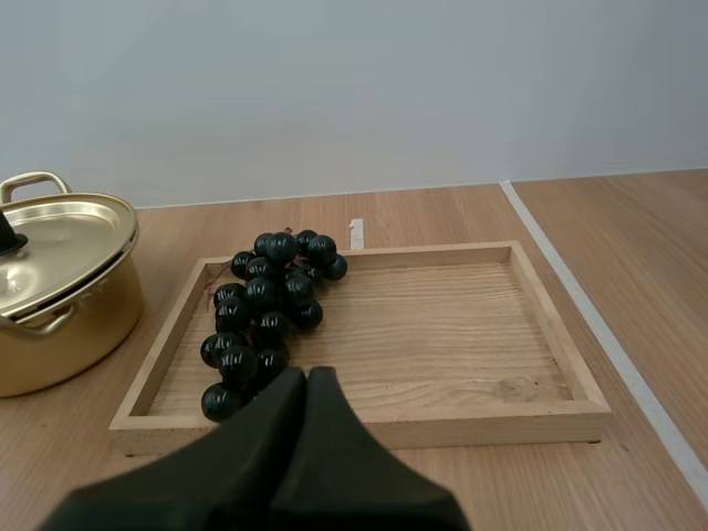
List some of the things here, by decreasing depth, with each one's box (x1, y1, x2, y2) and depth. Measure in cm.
wooden tray: [111, 242, 611, 455], 27.5 cm
black grape bunch: [200, 229, 347, 423], 25.4 cm
gold metal pot: [0, 173, 143, 396], 25.2 cm

